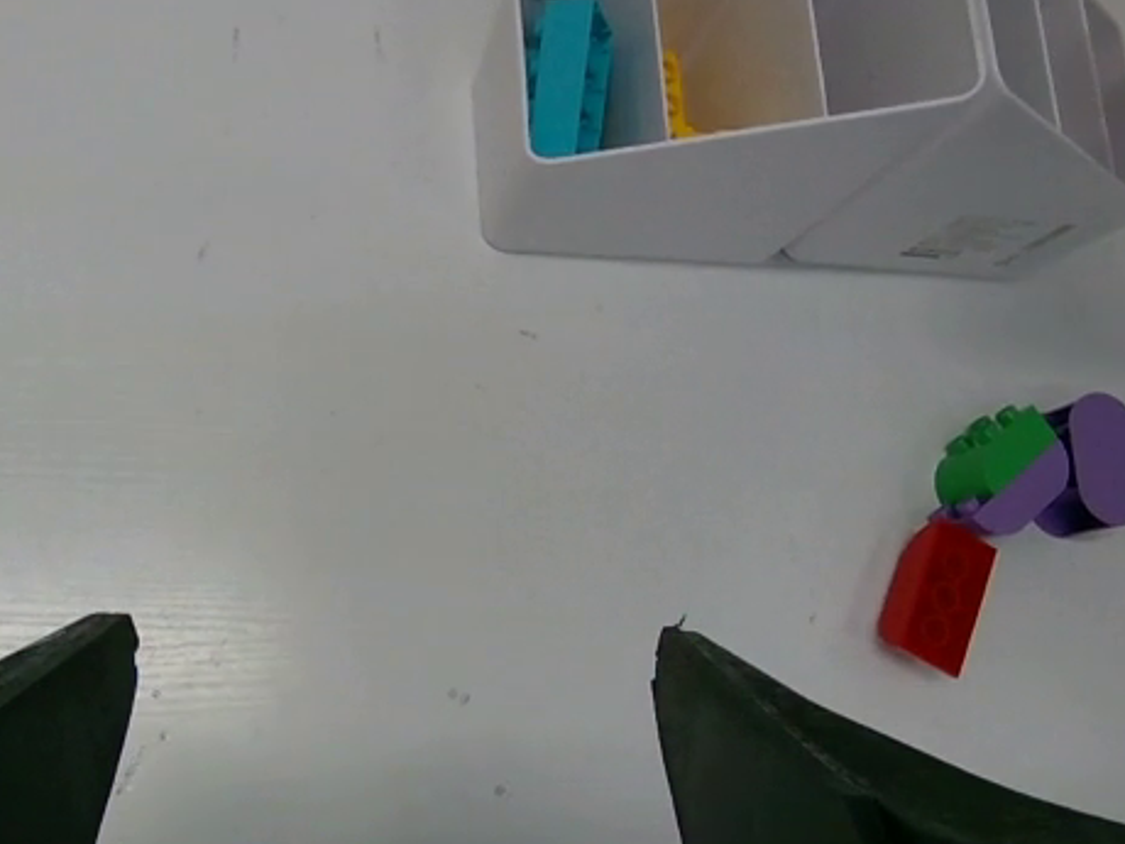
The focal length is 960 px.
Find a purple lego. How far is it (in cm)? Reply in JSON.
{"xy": [1104, 492], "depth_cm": 43.1}
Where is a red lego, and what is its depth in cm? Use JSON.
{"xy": [947, 563], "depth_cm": 42.0}
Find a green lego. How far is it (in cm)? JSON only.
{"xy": [984, 461], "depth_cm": 42.4}
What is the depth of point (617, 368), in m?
0.429
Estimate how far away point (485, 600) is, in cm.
39.7
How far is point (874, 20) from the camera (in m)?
0.372
